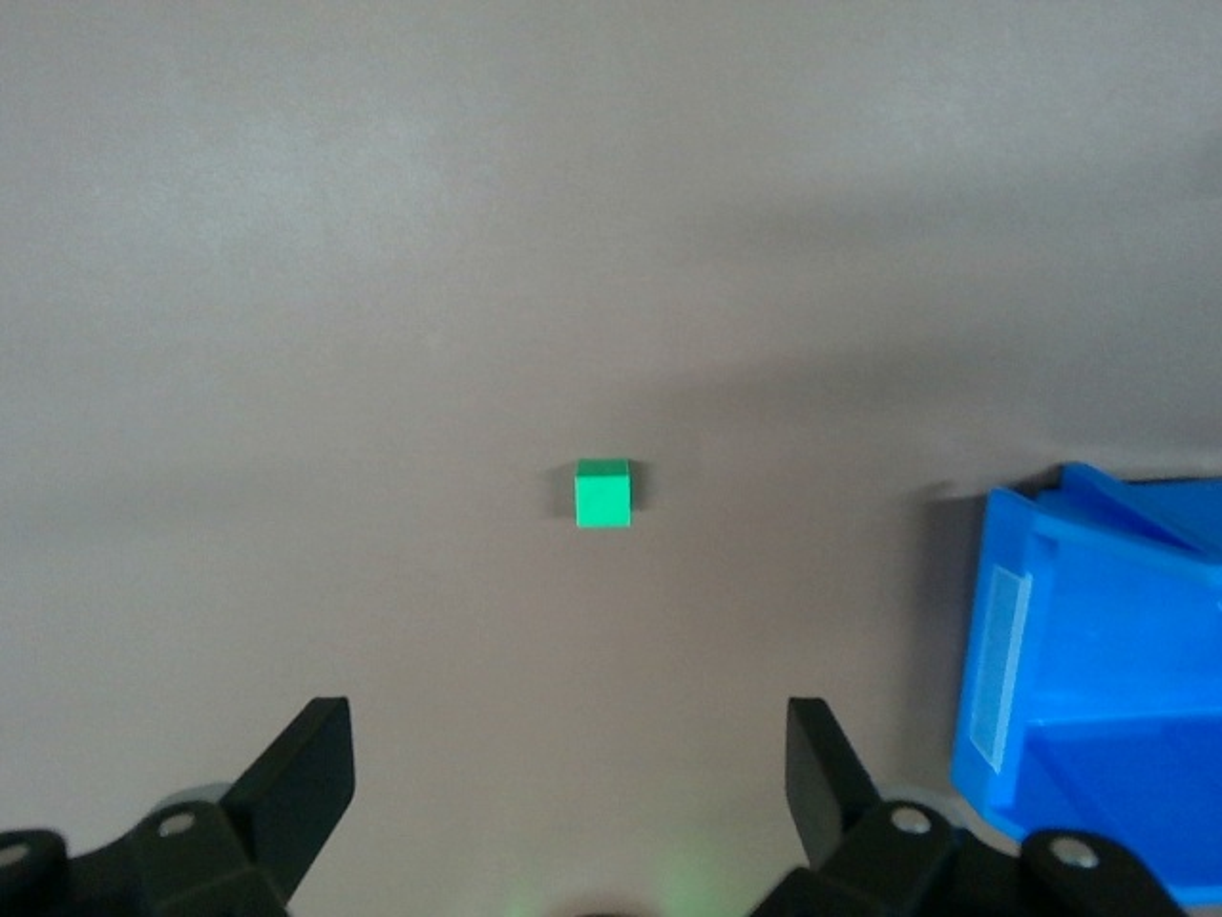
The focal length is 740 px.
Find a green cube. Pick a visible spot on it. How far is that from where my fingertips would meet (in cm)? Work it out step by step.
Where the fingertips would meet: at (570, 746), depth ~ 16.4 cm
Green cube: at (604, 478), depth ~ 47.8 cm
Ahead = object depth - fingertip depth = 47.8 - 16.4 = 31.4 cm
Right of the fingertips ~ 0.2 cm
Down from the fingertips ~ -5.5 cm
Distance = sqrt(ahead**2 + right**2 + down**2) = sqrt(31.4**2 + 0.2**2 + (-5.5)**2) = 31.9 cm
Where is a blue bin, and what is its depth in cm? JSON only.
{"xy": [1093, 677], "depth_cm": 56.4}
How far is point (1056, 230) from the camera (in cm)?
45.1
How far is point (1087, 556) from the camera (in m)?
0.529
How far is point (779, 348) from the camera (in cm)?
47.0
